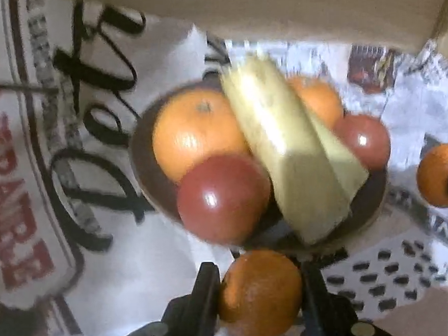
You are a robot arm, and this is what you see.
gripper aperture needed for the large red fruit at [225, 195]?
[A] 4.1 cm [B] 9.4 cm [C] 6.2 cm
A
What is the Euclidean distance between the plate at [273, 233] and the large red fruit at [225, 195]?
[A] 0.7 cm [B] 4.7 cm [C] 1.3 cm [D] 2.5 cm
B
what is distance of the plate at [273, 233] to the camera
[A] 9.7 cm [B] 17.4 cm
B
